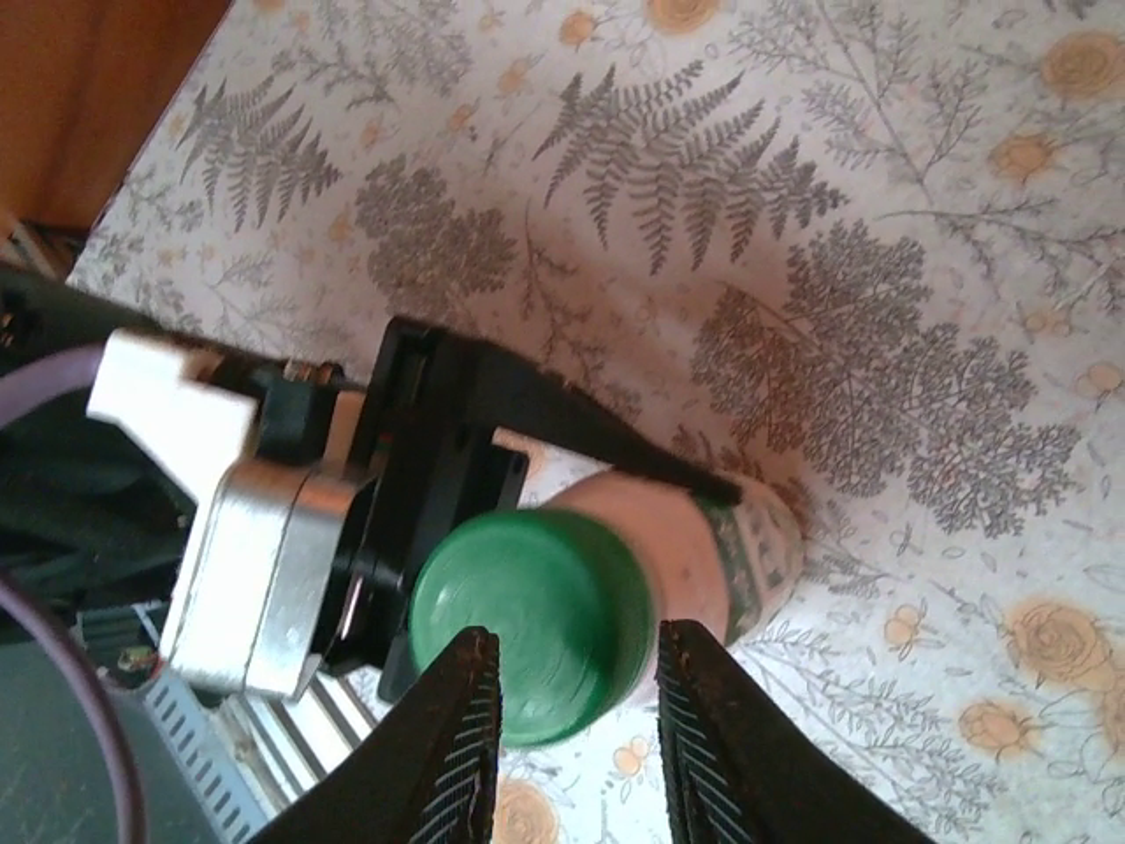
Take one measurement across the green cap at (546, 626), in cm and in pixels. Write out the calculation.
Real size: about 3.9 cm
Opposite edges: (448, 538), (624, 696)
Size in the image = sqrt((624 - 448)^2 + (696 - 538)^2) = 237 px
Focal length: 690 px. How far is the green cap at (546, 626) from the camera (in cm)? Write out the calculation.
Depth = focal length * real size / size in the image = 690 * 3.9 / 237 = 11.4 cm
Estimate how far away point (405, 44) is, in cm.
40.3
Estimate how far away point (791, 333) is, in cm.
29.7
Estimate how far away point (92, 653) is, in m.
0.449
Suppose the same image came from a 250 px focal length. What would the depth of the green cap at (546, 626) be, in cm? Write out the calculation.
Depth = focal length * real size / size in the image = 250 * 3.9 / 237 = 4.1 cm
